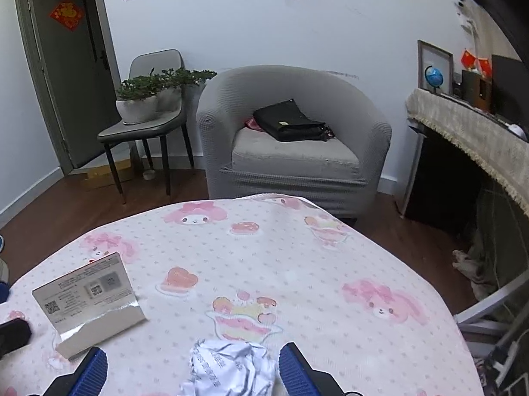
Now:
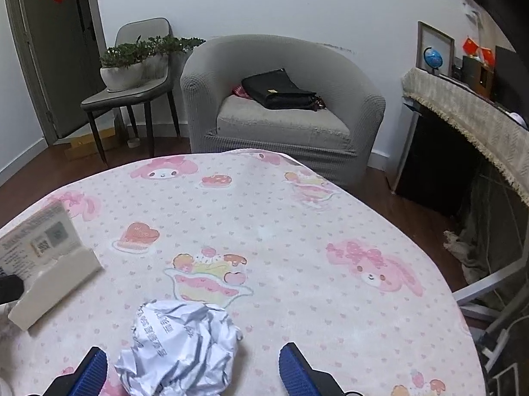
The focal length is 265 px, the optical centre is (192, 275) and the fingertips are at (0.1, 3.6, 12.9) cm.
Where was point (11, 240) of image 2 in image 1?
[67, 282]
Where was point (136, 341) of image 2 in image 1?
[195, 375]
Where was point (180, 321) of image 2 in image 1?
[230, 358]
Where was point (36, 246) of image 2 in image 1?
[89, 289]
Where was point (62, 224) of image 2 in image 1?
[117, 274]
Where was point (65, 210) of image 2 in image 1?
[120, 262]
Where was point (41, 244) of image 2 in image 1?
[94, 288]
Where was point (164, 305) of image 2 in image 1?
[215, 344]
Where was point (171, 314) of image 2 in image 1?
[222, 352]
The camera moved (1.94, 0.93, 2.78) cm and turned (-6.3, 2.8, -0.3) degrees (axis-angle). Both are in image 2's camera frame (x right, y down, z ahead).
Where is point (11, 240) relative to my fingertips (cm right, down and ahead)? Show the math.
Same point in image 1: (67, 282)
Lens distortion: too large to triangulate
Depth ≈ 14.8 cm
Right of the camera ≈ -12.2 cm
Down from the camera ≈ -2.3 cm
Offset = (right, down, depth) − fingertips = (-12.2, -2.3, 14.8) − (0.1, 3.6, 12.9) = (-12.3, -5.9, 1.9) cm
Would the fingertips close on that exact spot? no
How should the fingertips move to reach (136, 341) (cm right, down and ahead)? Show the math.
Same point in image 1: (195, 375)
Lens distortion: small
With the camera's turn undone = (195, 375) rotated by (6.3, -2.8, 0.3) degrees = (182, 343)
Shift in x = 182 − 136 = 46 px
Pixels from centre = 182 − 192 = -10 px
Depth = (focal length × move right − pixels from centre × move ahead) ÷ shift = (265 × 1.94 − (-10) × 2.78) ÷ 46 = (514.1 − (-27.8)) ÷ 46 = 541.9 ÷ 46 = 11.8 cm
Right of the camera = (x − centre x) × depth ÷ focal length = (136 − 192) × 11.8 ÷ 265 = -2.5 cm
Down from the camera = (y − centre y) × depth ÷ focal length = (341 − 275) × 11.8 ÷ 265 = 2.9 cm
Offset = (right, down, depth) − fingertips = (-2.5, 2.9, 11.8) − (0.1, 3.6, 12.9) = (-2.6, -0.7, -1.1) cm
Would the fingertips close on that exact spot? maybe
